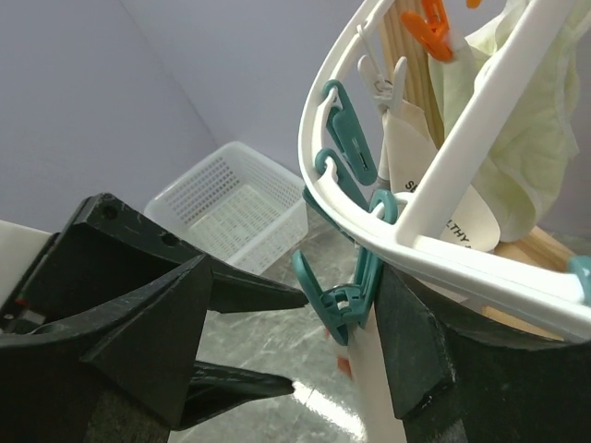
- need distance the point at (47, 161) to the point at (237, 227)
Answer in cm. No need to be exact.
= 37
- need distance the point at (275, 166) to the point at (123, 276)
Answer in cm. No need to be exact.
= 55
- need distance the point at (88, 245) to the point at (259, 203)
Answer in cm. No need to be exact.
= 63
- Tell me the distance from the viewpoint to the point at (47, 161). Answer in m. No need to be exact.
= 0.65
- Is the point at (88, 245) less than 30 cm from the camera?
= Yes
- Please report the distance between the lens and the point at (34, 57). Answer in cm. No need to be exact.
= 61
